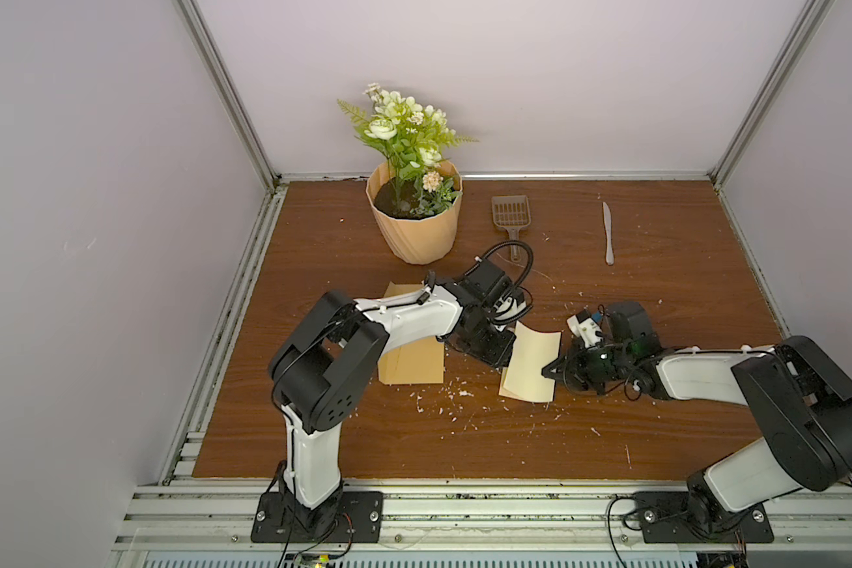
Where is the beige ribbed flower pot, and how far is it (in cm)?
(423, 240), 96.6 cm
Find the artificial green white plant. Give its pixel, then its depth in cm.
(414, 144), 87.8 cm
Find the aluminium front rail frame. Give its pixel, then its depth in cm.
(420, 517), 76.5 cm
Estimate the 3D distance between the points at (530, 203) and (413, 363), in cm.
48.0
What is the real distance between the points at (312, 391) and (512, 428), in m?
0.46
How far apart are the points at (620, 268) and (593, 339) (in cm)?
25.8
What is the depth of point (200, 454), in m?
0.83
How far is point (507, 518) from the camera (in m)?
0.76
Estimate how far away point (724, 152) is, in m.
1.21
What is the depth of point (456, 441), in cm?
82.7
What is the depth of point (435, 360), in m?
0.92
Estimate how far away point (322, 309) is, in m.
0.53
